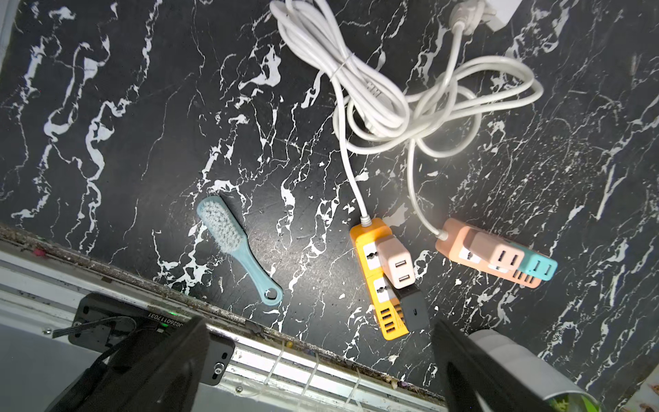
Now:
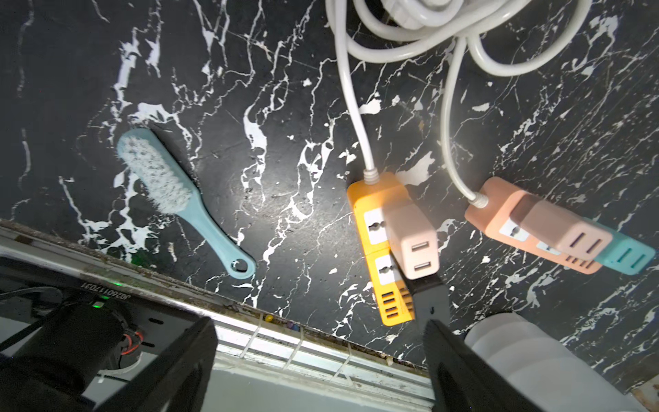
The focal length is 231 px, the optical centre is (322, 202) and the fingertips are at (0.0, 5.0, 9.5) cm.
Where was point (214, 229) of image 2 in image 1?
[254, 265]
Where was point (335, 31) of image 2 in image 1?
[339, 139]
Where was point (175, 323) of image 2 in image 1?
[215, 348]
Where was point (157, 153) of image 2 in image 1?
[224, 211]
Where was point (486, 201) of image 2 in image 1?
[447, 235]
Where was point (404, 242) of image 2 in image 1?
[390, 261]
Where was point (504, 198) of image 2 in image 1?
[457, 231]
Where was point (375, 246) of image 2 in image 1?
[372, 271]
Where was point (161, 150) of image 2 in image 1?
[226, 209]
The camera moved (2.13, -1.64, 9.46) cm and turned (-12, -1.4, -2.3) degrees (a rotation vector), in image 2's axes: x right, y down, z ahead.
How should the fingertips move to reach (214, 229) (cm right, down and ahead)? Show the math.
In image 1: (254, 265)
Lens distortion: small
With the camera's turn undone = (254, 265) rotated by (12, 1.4, 2.3) degrees = (261, 212)
Disparity in x = 261 - 214 = 47 px
Pixels from centre = 261 - 322 = -61 px
Depth = (focal length * move right - pixels from centre * move ahead) / disparity = (231 * 2.13 - (-61) * 9.46) / 47 = (492.03 - (-577.06)) / 47 = 1069.09 / 47 = 22.7 cm
Right of the camera ~ -10.7 cm
Down from the camera ~ 2.5 cm
From the fingertips = (right, down, depth) - fingertips = (-10.7, 2.5, 22.7) - (0.0, 5.0, 9.5) = (-10.7, -2.5, 13.2) cm
Between the fingers? no
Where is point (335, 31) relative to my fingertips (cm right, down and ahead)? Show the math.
In image 1: (339, 139)
Lens distortion: small
With the camera's turn undone = (339, 139) rotated by (12, 1.4, 2.3) degrees = (350, 84)
Disparity in y = 84 - 31 = 53 px
Pixels from centre = 84 - 202 = -118 px
Depth = (focal length * move down - pixels from centre * move ahead) / disparity = (231 * (-1.64) - (-118) * 9.46) / 53 = (-378.84 - (-1116.28)) / 53 = 737.44 / 53 = 13.9 cm
Right of the camera ~ 0.8 cm
Down from the camera ~ -9.6 cm
From the fingertips = (right, down, depth) - fingertips = (0.8, -9.6, 13.9) - (0.0, 5.0, 9.5) = (0.8, -14.6, 4.4) cm
Between the fingers? no
